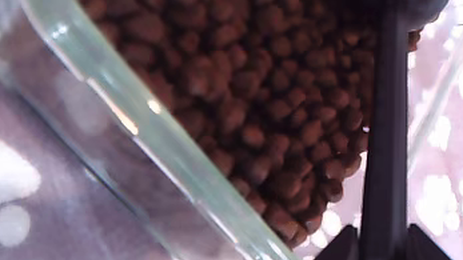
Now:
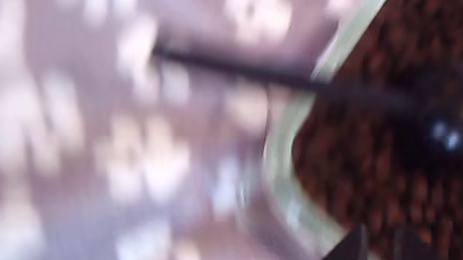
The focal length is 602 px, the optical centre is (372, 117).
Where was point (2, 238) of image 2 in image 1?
out of view
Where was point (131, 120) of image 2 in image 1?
out of view
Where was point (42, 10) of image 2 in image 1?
out of view
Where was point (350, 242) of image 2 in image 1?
on the gripper
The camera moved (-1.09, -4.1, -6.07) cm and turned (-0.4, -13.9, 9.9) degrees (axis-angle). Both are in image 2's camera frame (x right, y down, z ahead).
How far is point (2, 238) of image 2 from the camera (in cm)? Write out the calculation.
In image 1: out of view, so can't triangulate
Estimated depth ≈ 19.7 cm
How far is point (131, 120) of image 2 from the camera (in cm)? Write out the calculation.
In image 1: out of view, so can't triangulate
Estimated depth ≈ 23.2 cm
